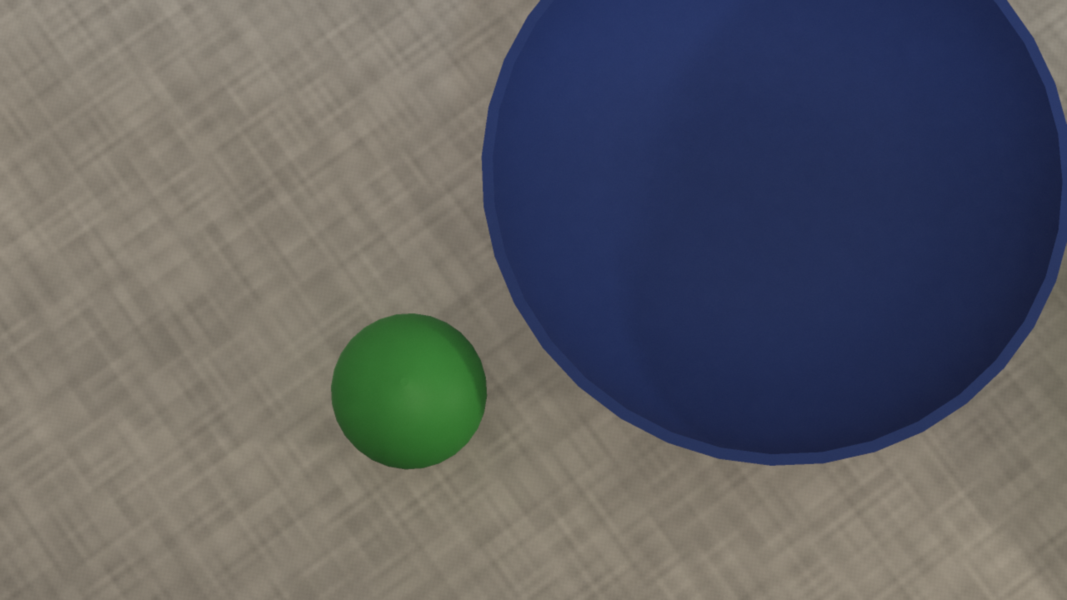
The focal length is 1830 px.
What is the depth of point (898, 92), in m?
0.531
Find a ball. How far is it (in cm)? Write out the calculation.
Position in the image: (408, 391)
Edge pixels: (331, 391), (486, 391)
Span in the image = 486 - 331 = 155 px
Physical span ≈ 4.2 cm
Depth = focal length × physical span / span in the image = 1830 × 4.2 / 155 = 49.6 cm
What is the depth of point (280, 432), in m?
0.524
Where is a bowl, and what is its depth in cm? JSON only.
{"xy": [777, 212], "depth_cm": 53.1}
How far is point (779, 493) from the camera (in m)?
0.522
